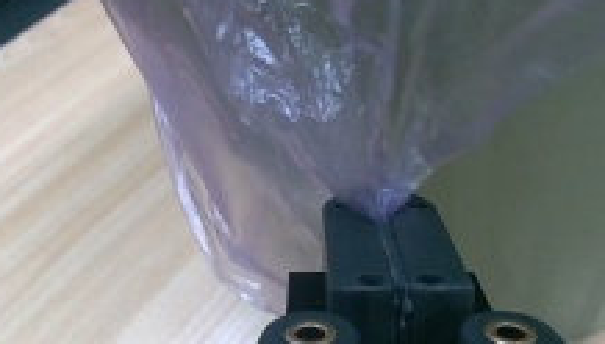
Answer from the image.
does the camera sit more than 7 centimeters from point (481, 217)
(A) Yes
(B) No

A

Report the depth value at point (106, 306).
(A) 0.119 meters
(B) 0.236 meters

B

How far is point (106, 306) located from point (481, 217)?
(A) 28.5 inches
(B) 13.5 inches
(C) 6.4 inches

C

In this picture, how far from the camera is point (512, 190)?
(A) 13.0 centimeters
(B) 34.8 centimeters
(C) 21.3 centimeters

A

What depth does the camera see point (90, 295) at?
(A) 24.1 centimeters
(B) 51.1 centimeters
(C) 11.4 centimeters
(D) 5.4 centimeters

A

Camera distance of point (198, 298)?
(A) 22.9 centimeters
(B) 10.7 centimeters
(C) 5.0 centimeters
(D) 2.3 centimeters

A

